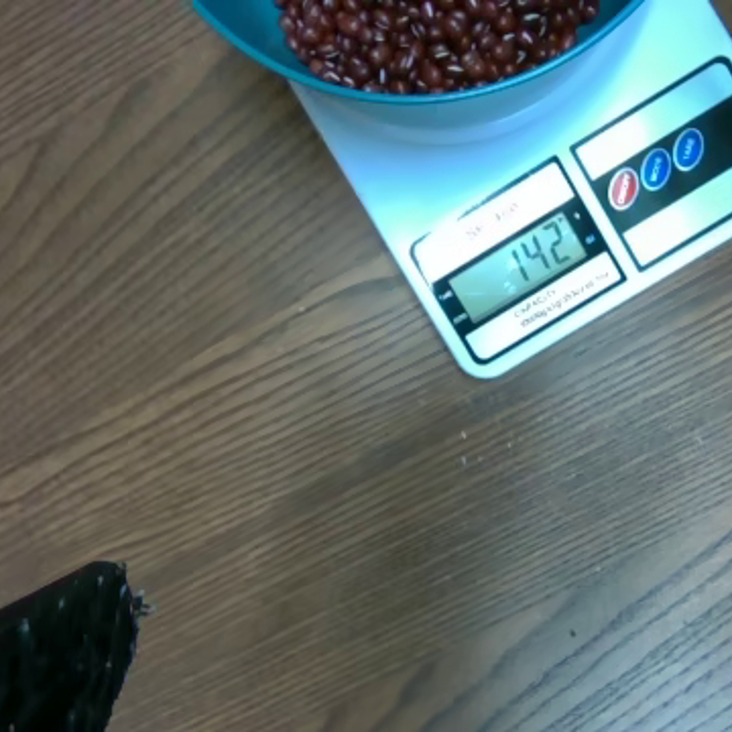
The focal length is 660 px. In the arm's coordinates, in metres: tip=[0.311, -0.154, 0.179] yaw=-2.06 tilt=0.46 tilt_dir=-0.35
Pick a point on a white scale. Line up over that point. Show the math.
White scale: at (537, 216)
Going straight down, the gripper lands at: (482, 446)
Gap right in the picture: about 0.021 m
Gap up in the picture: about 0.093 m
Picture right, in the arm's axes = (cos(yaw), sin(yaw)) = (cos(-2.06), sin(-2.06)) = (-0.470, -0.883)
Picture up, in the arm's axes = (-sin(yaw), cos(yaw)) = (0.883, -0.470)
Move = gap right * picture right + gap up * picture up = 0.021 * (-0.470, -0.883) + 0.093 * (0.883, -0.470) = (0.072, -0.062) m
New position = tip + move = (0.311, -0.154) + (0.072, -0.062) = (0.383, -0.216) m
Length of the move = sqrt(0.072^2 + (-0.062)^2) = 0.095 m
Already lined up (within 0.02 m)? 0.095 >= 0.02, so no
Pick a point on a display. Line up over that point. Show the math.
Display: at (527, 263)
Going straight down, the gripper lands at: (482, 446)
Gap right in the picture: about 0.018 m
Gap up in the picture: about 0.075 m
Picture right, in the arm's axes = (cos(yaw), sin(yaw)) = (cos(-2.06), sin(-2.06)) = (-0.470, -0.883)
Picture up, in the arm's axes = (-sin(yaw), cos(yaw)) = (0.883, -0.470)
Move = gap right * picture right + gap up * picture up = 0.018 * (-0.470, -0.883) + 0.075 * (0.883, -0.470) = (0.058, -0.051) m
New position = tip + move = (0.311, -0.154) + (0.058, -0.051) = (0.369, -0.205) m
Length of the move = sqrt(0.058^2 + (-0.051)^2) = 0.077 m
Already lined up (within 0.02 m)? 0.077 >= 0.02, so no
